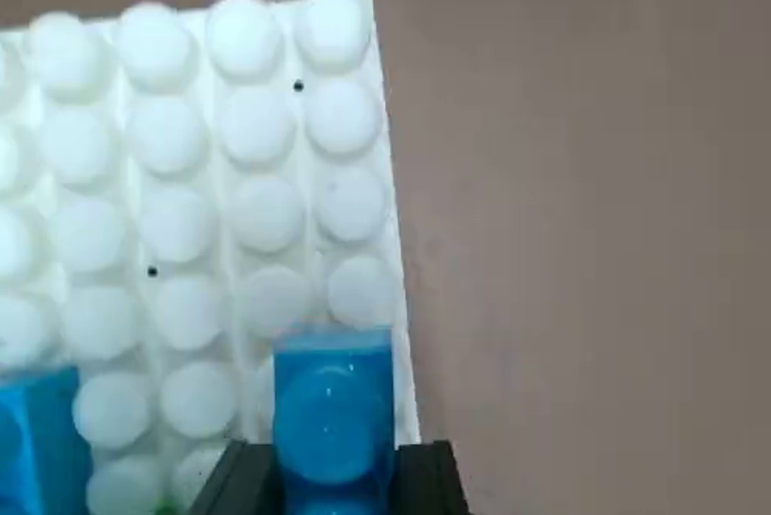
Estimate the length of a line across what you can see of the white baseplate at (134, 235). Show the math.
Real size ≈ 17.8 cm
Endpoints: (112, 20), (163, 506)
Apparent size = √((163 − 112)² + (506 − 20)²) = 489 px
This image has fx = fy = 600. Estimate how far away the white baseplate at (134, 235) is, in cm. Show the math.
Distance from the camera = focal length × real size ÷ apparent size = 600 × 17.8 ÷ 489 = 21.8 cm
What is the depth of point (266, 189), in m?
0.209
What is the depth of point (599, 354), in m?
0.254
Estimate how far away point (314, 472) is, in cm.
12.9
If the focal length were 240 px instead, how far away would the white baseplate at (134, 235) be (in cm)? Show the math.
Distance from the camera = focal length × real size ÷ apparent size = 240 × 17.8 ÷ 489 = 8.7 cm
